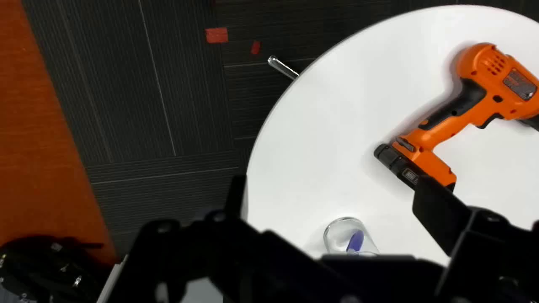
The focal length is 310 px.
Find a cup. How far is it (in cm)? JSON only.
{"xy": [335, 236], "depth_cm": 53.3}
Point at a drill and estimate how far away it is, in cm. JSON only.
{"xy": [437, 130], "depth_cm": 42.5}
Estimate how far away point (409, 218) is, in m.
0.561
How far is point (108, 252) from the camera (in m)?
1.347
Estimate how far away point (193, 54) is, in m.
1.026
